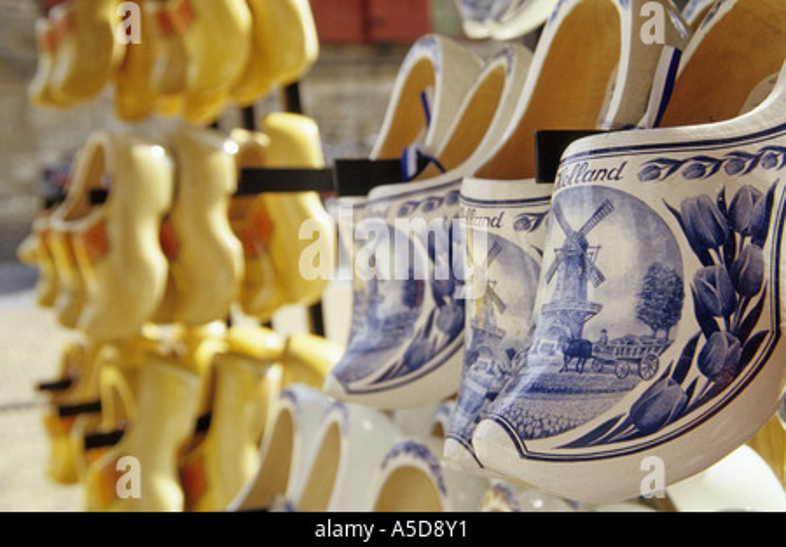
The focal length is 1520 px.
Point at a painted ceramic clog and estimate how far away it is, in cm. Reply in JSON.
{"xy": [423, 285], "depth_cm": 96.9}
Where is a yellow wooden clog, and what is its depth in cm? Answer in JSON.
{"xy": [117, 231], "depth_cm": 152.1}
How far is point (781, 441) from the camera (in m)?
0.91
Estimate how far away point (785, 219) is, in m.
0.76
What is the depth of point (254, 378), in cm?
157.5
